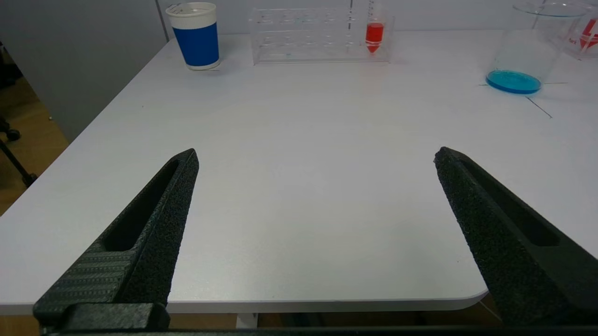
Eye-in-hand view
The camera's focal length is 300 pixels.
camera depth of point (x=319, y=269) - 23.2 cm
point (x=319, y=269)–point (x=460, y=77) distance - 40.3 cm
Euclidean point (x=213, y=195)–point (x=575, y=304) - 27.2 cm
lens-to-point (x=425, y=245) distance - 24.4 cm
camera-to-point (x=142, y=252) distance - 7.4 cm
lens-to-point (x=460, y=77) distance - 47.1 cm
point (x=213, y=195) depth from viewpoint - 29.5 cm
